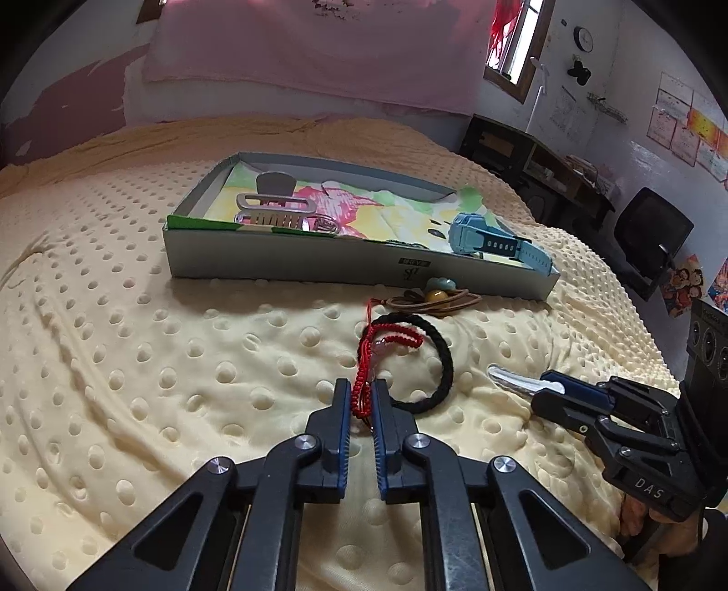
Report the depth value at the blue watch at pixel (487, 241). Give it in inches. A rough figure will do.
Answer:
roughly 9 inches
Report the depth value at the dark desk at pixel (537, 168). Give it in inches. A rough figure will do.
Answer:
roughly 35 inches
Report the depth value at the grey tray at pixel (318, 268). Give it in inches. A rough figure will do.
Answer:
roughly 7 inches
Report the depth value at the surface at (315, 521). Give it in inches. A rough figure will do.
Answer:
roughly 3 inches
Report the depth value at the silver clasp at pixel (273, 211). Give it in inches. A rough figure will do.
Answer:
roughly 7 inches
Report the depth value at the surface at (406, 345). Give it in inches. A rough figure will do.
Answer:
roughly 6 inches
